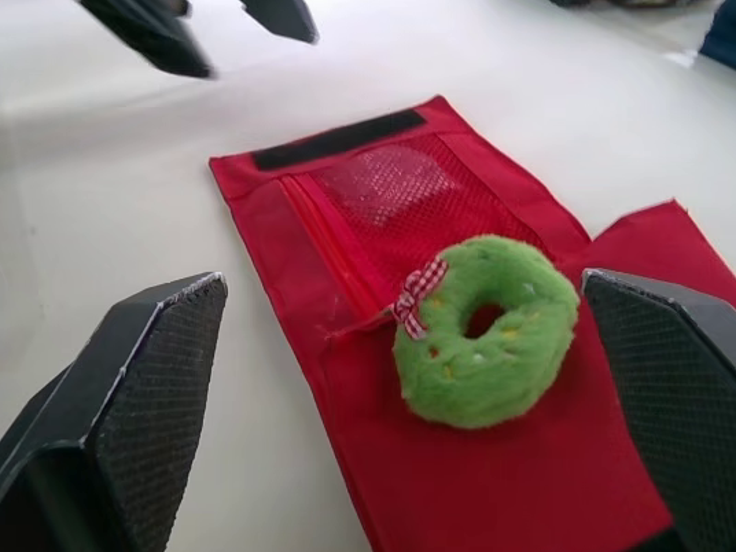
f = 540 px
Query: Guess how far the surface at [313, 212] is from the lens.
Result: about 31.2 centimetres
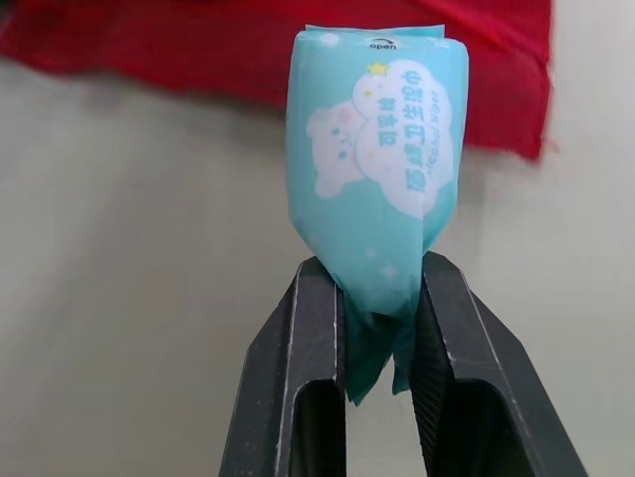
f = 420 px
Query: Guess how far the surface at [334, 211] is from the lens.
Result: about 7.5 centimetres
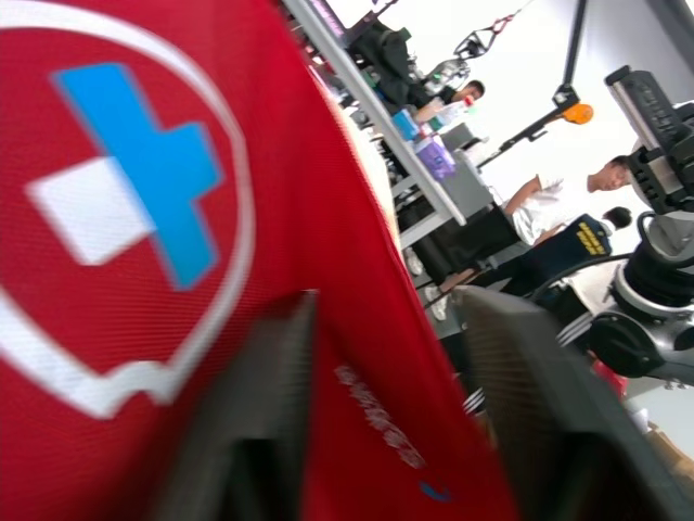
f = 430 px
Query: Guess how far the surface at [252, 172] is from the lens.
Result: about 10.4 centimetres
